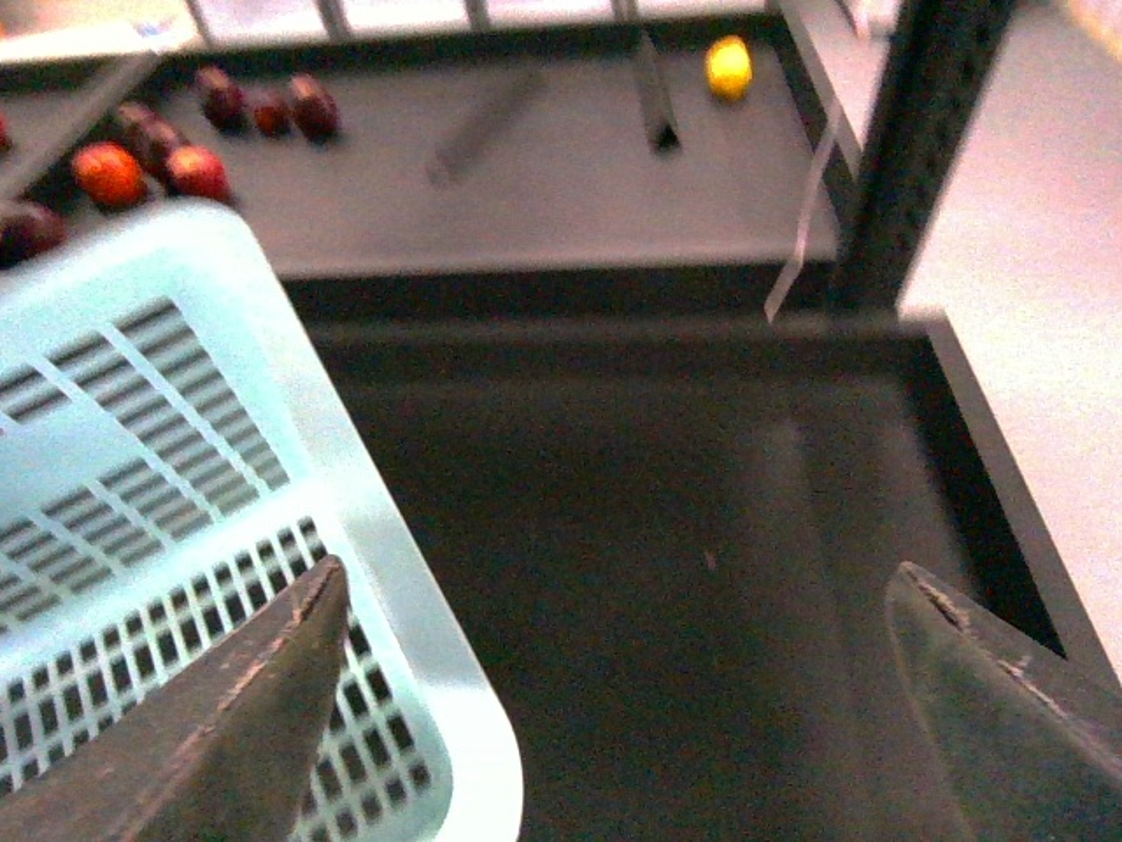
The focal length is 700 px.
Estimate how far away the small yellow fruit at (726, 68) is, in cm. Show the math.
Actual size: about 7.0 cm
Edges: (707, 68), (751, 68)
Size in pixels = 751 - 707 = 44 px
Depth = focal length * actual size / size in pixels = 700 * 7.0 / 44 = 111.4 cm
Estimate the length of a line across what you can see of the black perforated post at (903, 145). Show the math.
Actual size: about 7.1 cm
Edges: (870, 133), (951, 163)
Size in pixels = sqrt((951 - 870)^2 + (163 - 133)^2) = 86 px
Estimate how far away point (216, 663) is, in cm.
7.3
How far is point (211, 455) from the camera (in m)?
0.373
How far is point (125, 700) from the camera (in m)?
0.378
